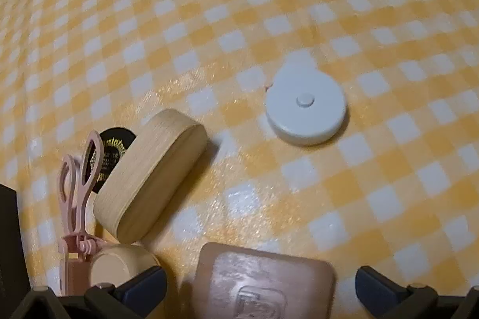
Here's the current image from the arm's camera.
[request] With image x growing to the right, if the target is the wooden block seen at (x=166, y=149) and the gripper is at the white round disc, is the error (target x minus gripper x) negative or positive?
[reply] Negative
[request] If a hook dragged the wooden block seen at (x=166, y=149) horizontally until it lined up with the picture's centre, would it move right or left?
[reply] Right
